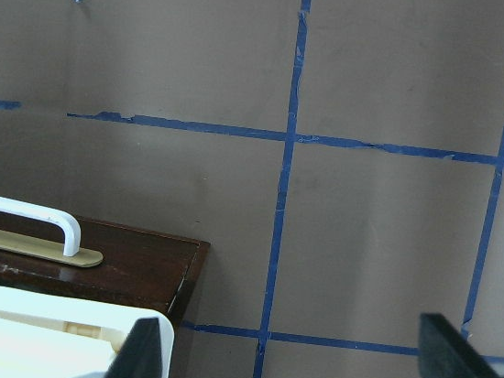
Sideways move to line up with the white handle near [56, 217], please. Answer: 6.4 inches to the left
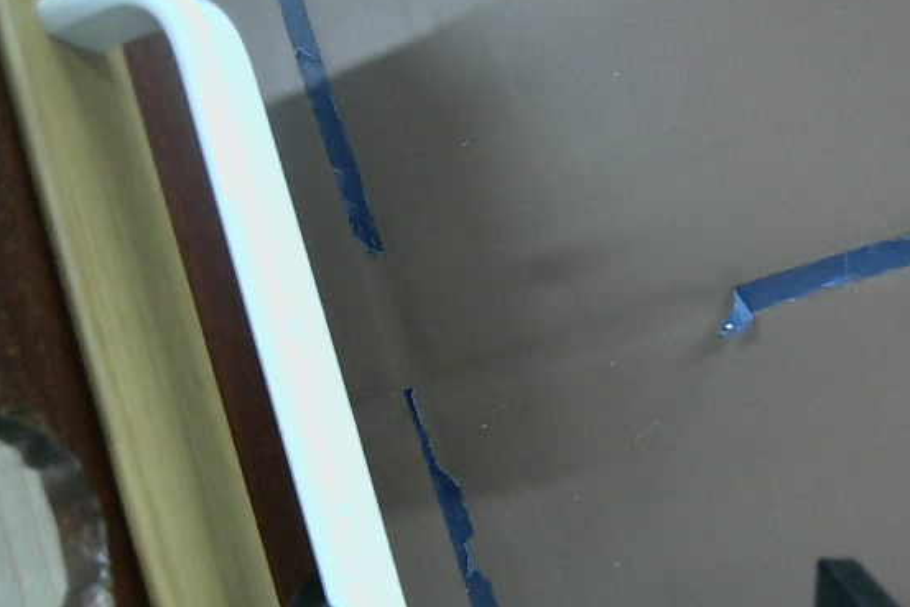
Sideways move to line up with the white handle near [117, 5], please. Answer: 3.7 inches to the left
